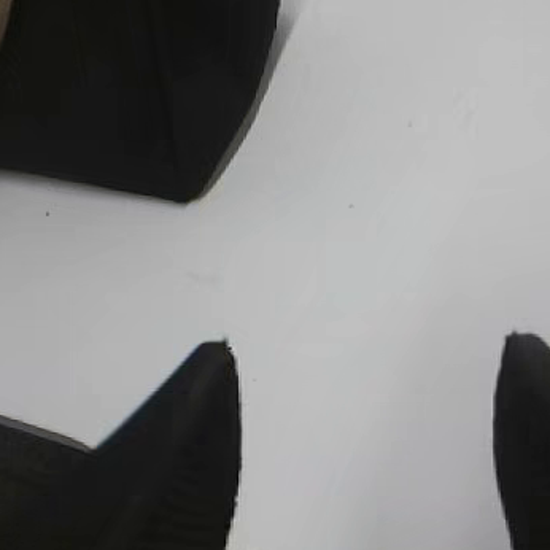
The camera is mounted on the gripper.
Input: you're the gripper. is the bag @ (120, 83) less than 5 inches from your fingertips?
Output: Nope.
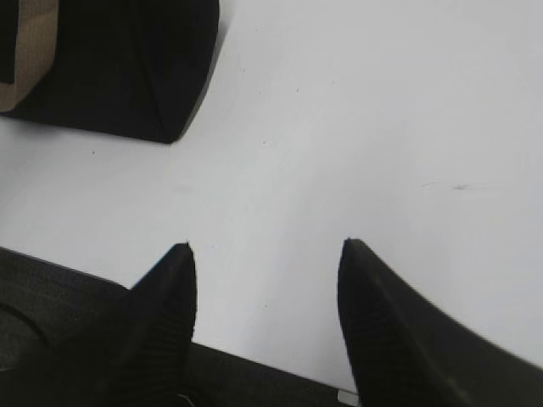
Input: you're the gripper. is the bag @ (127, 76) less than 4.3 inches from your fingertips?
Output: Nope.
